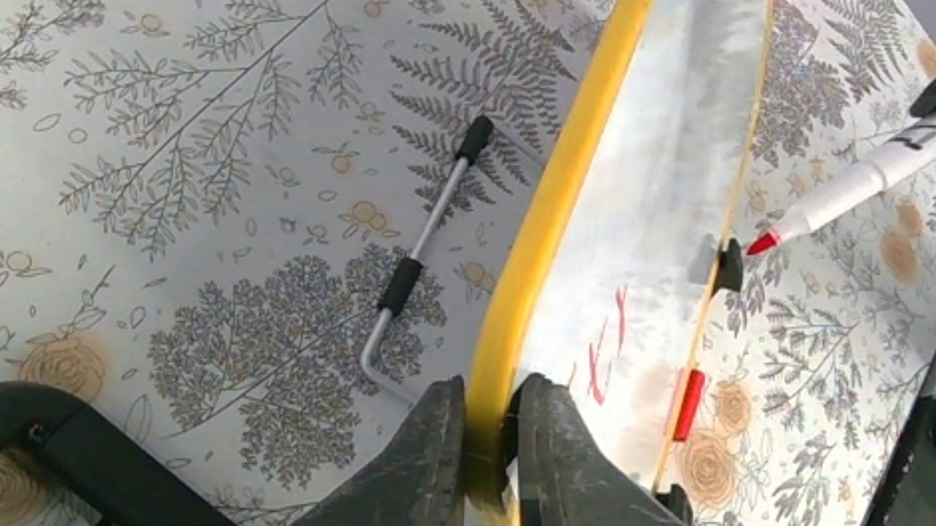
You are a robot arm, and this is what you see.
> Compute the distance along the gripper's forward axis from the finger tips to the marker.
Approximately 7.7cm.
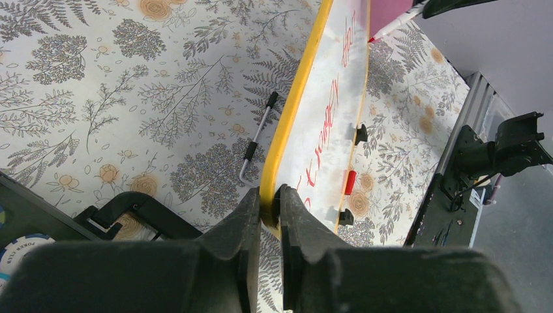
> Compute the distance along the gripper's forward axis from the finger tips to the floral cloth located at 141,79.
Approximately 21.8cm.
